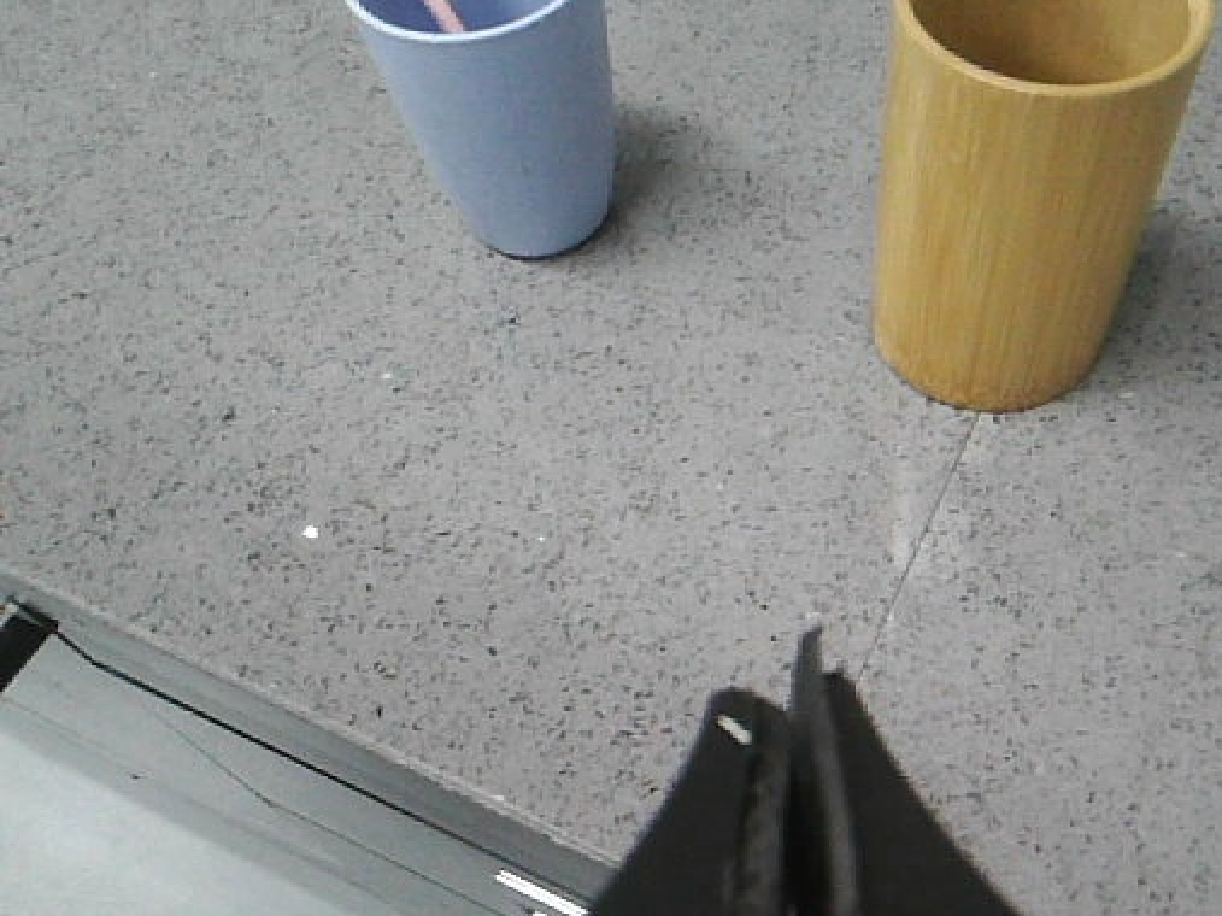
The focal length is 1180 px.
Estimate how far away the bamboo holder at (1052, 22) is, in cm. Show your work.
Actual span ≈ 7.6 cm
Opposite edges: (888, 109), (1150, 199)
Apparent span = √((1150 − 888)² + (199 − 109)²) = 277 px
Depth = focal length × actual span ÷ apparent span = 1180 × 7.6 ÷ 277 = 32.4 cm
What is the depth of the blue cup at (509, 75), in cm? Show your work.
Actual span ≈ 6.9 cm
Opposite edges: (388, 89), (608, 65)
Apparent span = √((608 − 388)² + (89 − 65)²) = 221 px
Depth = focal length × actual span ÷ apparent span = 1180 × 6.9 ÷ 221 = 36.8 cm
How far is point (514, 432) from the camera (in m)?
0.394
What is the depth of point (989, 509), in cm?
37.0
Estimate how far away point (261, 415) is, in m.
0.401
